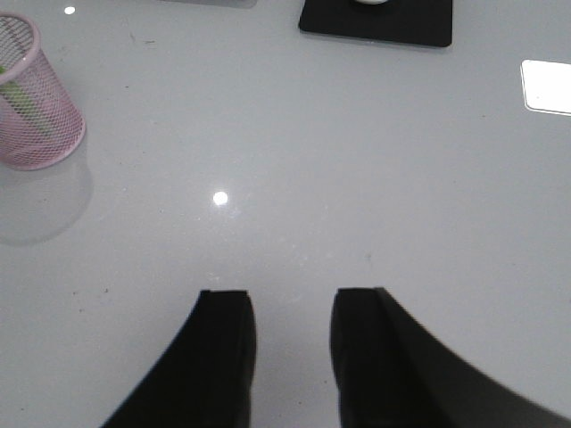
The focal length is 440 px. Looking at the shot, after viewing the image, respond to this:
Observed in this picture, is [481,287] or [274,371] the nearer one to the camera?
[274,371]

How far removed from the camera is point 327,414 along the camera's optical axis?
0.286 meters

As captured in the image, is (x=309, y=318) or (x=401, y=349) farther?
(x=309, y=318)

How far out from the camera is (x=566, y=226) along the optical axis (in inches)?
13.92

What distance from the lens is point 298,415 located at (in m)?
0.285

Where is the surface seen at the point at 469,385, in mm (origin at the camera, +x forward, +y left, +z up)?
(74, -31, -30)

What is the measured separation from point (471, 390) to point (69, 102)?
1.326ft

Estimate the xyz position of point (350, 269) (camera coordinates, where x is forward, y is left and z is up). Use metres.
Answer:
(0.337, -0.052, -0.051)

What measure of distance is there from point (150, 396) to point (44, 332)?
0.950 feet

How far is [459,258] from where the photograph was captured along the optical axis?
1.117 feet

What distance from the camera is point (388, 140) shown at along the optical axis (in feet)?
1.321

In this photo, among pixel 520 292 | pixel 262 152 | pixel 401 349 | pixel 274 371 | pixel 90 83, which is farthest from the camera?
pixel 90 83

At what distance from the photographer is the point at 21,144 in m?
0.362

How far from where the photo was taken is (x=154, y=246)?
35.0 cm

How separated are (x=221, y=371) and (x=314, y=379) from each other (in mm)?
235

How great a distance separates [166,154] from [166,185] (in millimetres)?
34

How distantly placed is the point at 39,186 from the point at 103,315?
0.454ft

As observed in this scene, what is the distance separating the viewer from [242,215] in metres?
0.364

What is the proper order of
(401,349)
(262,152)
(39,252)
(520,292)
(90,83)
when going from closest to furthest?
(401,349), (520,292), (39,252), (262,152), (90,83)

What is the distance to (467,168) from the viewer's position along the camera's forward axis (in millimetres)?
384

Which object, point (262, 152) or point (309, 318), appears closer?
point (309, 318)

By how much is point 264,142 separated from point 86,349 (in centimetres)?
22.0

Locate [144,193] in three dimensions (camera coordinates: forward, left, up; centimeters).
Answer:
(37.7, 11.8, 0.9)
